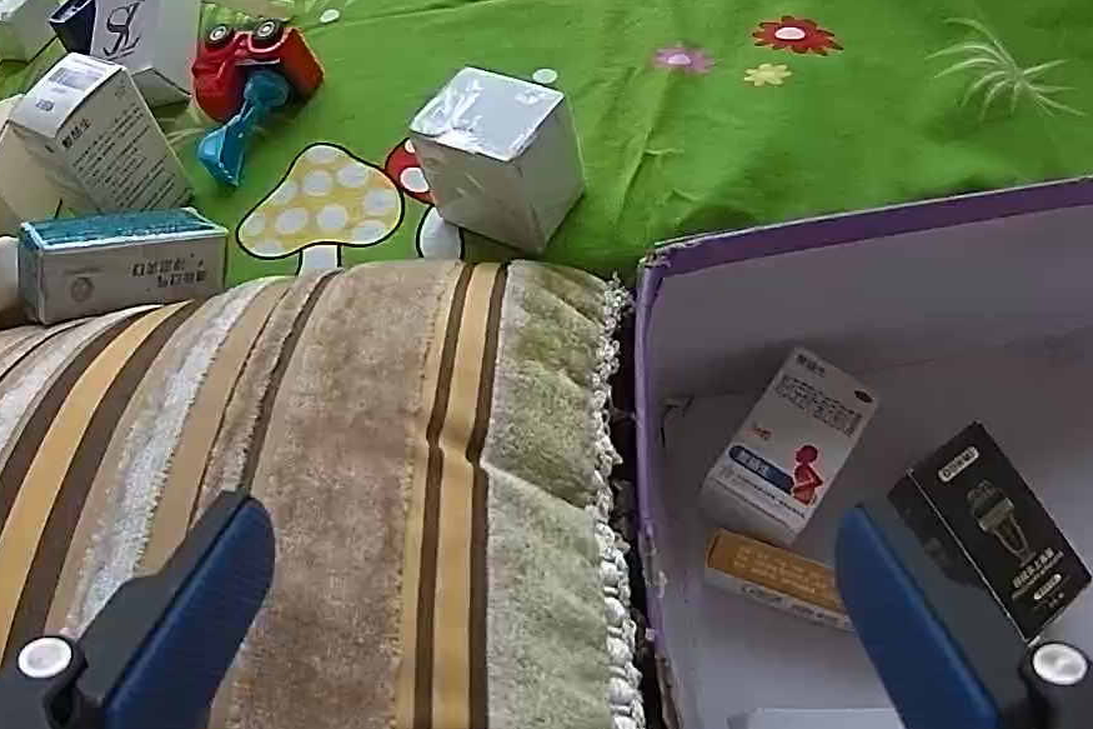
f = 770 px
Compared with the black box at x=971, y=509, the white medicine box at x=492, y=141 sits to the left in the photo.
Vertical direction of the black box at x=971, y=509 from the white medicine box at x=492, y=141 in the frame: down
